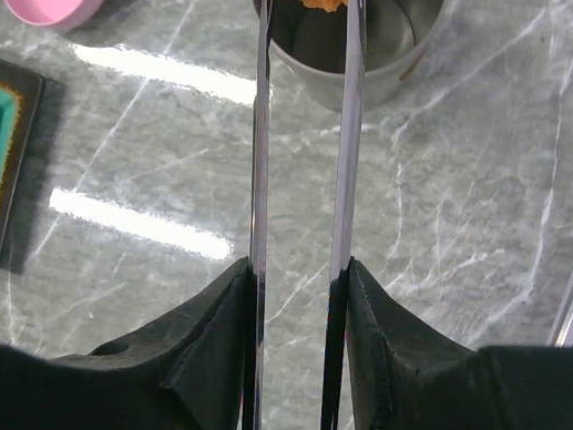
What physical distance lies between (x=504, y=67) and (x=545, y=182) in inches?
4.11

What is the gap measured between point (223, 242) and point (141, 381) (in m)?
0.365

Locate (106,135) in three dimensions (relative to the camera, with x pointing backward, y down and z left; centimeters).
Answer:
(-42.1, -7.5, 16.9)

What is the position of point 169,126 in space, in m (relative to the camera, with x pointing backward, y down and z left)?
(-0.410, -0.081, 0.108)

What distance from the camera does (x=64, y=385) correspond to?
4.3 cm

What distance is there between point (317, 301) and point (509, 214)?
7.40 inches

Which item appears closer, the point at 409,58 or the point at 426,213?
the point at 409,58

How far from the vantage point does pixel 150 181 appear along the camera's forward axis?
16.51 inches

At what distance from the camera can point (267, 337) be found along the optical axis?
1.373 feet

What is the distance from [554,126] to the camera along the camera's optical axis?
0.353 m

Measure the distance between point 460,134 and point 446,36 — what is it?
8.4 centimetres

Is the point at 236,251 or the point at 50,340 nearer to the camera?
the point at 236,251

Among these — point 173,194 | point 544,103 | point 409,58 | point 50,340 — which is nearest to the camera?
point 409,58

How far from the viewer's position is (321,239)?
398 millimetres

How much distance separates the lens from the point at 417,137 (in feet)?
1.223

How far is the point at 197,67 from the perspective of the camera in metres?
0.398

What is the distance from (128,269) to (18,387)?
1.380ft

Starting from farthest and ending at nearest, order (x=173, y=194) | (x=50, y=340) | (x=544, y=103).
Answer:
(x=50, y=340)
(x=173, y=194)
(x=544, y=103)

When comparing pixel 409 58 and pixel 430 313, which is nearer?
pixel 409 58

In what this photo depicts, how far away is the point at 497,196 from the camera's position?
1.205ft

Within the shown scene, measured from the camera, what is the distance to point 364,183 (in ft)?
1.263

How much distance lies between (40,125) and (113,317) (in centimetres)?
19.9

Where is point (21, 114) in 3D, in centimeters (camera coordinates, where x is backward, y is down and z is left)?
(-41.3, -9.2, 24.3)
